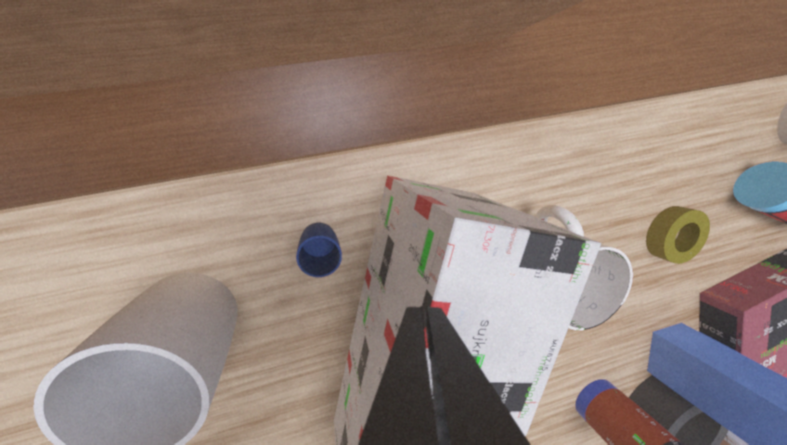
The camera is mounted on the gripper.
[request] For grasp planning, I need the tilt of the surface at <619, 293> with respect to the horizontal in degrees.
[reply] ~88 deg.
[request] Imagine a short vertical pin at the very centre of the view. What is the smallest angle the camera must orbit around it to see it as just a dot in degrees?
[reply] ~21 deg.
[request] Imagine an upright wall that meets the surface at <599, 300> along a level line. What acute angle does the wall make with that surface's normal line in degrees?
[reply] ~87 deg.
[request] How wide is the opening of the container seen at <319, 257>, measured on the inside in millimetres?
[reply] ~27 millimeters.
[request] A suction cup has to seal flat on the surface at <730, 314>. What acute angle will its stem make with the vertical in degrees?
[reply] ~90 deg.
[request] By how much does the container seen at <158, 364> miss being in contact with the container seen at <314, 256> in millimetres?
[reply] ~60 millimeters.
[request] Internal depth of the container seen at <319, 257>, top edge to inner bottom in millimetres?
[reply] ~32 millimeters.
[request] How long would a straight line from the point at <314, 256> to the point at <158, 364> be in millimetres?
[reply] ~131 millimeters.
